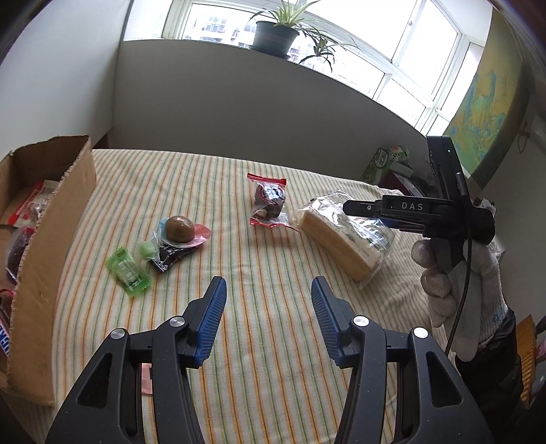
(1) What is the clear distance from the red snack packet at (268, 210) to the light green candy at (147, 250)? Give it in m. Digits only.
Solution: 0.098
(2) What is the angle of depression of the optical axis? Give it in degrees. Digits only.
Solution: 41
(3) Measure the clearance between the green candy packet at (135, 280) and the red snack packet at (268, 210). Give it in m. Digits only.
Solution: 0.110
